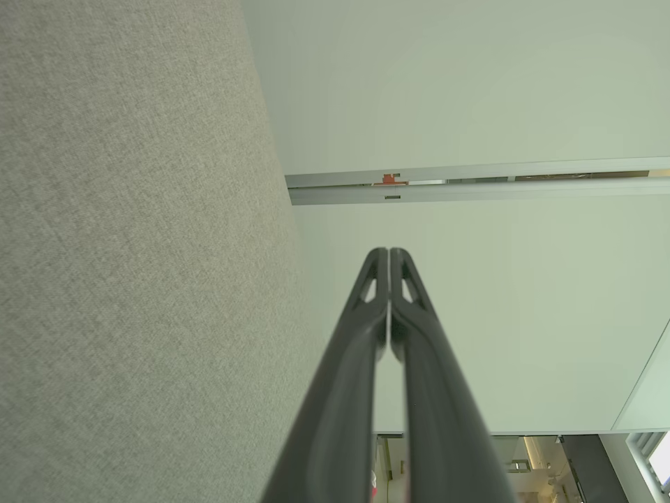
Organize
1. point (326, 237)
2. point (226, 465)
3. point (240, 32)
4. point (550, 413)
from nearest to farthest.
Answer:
point (226, 465)
point (240, 32)
point (326, 237)
point (550, 413)

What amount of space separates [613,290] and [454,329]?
0.424 metres

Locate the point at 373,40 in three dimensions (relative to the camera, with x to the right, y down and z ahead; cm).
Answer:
(6.9, -37.7, 58.3)

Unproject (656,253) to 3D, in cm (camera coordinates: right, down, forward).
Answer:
(77.2, 0.8, 70.9)

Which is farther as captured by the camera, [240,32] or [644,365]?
[644,365]

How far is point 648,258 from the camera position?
2.359 ft

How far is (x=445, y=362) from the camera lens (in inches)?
2.49

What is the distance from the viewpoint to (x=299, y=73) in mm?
638

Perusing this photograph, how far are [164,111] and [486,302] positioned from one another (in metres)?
0.862

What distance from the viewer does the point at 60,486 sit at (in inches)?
6.16

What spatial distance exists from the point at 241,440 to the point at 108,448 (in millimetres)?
137

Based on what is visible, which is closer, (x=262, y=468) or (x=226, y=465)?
(x=226, y=465)

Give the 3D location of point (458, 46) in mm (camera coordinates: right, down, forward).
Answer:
(218, -365, 561)

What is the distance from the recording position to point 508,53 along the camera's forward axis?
551mm

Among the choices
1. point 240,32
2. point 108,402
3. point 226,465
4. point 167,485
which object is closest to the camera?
point 108,402

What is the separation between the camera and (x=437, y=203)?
742mm

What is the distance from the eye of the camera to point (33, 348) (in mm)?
147

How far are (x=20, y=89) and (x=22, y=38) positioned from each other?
0.021m

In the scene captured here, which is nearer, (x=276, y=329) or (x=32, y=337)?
(x=32, y=337)

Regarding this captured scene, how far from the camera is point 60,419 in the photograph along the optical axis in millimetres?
157

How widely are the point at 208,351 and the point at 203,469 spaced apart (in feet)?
0.263

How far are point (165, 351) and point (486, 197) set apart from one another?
0.685 meters

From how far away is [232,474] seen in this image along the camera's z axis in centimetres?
28.1
